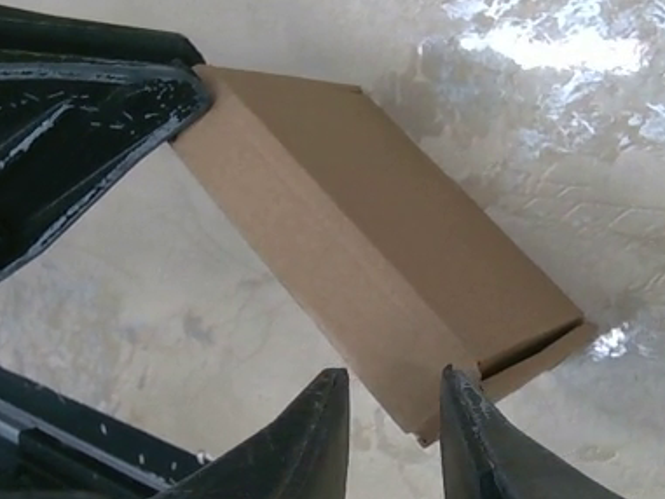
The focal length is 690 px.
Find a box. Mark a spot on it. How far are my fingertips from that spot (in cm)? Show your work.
Where the fingertips would meet: at (391, 383), depth ≈ 14.9 cm
Box: at (409, 280), depth ≈ 17.6 cm
Ahead = object depth − fingertip depth = 17.6 − 14.9 = 2.7 cm
Right of the fingertips ≈ 0.4 cm
Down from the fingertips ≈ -2.3 cm
Straight-line distance = √(ahead² + right² + down²) = √(2.7² + 0.4² + (-2.3)²) = 3.6 cm
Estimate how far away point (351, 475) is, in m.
0.31
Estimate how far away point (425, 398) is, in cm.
16.7
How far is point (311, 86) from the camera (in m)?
0.24
